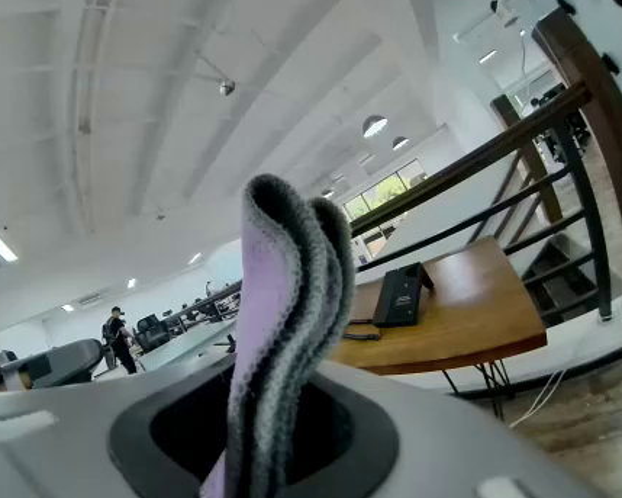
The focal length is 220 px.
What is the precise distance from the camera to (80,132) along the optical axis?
178.0 cm

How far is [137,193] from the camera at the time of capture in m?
3.848

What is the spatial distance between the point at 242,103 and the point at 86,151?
2.873m

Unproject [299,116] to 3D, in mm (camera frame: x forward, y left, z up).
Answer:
(4619, 164, 3010)

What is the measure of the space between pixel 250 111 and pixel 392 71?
3331 millimetres

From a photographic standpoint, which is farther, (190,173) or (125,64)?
(190,173)

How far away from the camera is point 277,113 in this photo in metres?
4.242

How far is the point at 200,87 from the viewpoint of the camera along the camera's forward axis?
2745 mm

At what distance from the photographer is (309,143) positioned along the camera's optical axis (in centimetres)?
566.6

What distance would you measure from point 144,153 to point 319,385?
4.648 meters

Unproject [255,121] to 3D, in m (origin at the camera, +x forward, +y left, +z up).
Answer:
(4.124, 1.058, 2.692)

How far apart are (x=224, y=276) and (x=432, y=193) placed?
6512 mm

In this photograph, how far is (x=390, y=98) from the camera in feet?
15.851

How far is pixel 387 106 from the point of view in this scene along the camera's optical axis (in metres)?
5.044

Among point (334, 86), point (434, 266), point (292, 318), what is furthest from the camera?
point (334, 86)

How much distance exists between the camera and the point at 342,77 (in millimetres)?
3993

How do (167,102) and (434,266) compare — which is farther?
(167,102)

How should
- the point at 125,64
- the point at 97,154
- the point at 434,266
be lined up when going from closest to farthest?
the point at 434,266
the point at 125,64
the point at 97,154

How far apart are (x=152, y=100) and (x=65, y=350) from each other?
12.695 feet

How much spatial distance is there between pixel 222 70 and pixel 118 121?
1.819m

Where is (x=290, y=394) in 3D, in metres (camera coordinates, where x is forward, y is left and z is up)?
(0.071, 0.005, -0.052)

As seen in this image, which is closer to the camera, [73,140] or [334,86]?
[73,140]

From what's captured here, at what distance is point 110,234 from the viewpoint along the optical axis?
4.122m
